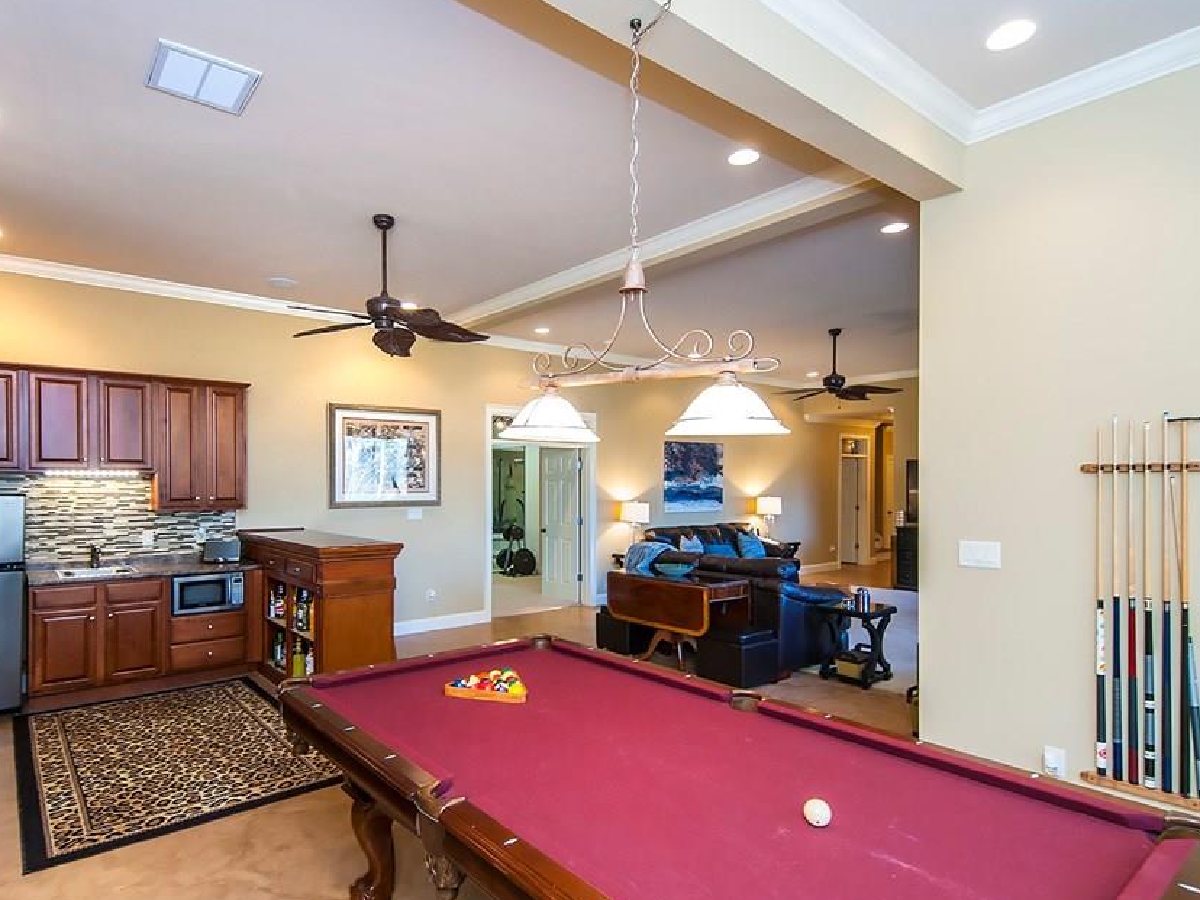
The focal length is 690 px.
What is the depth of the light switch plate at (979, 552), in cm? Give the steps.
Opposite edges: (957, 553), (1001, 555)
Physical size ≈ 20.1 cm
Size in pixels = √((1001 - 957)² + (555 - 553)²) = 44 px
Depth = focal length · physical size / size in pixels = 690 · 20.1 / 44 = 315.2 cm
